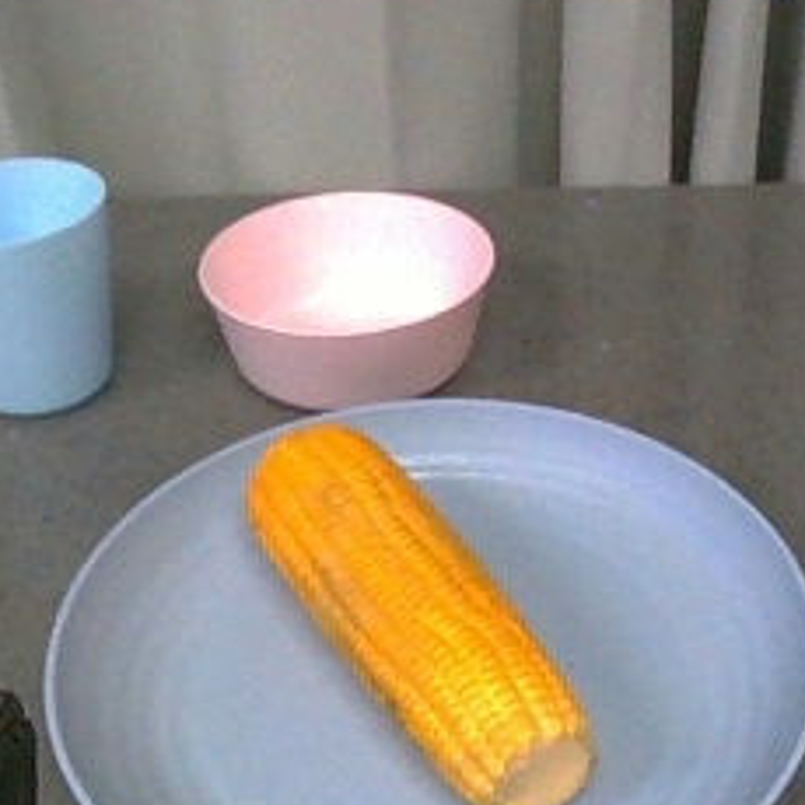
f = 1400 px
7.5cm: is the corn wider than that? nope
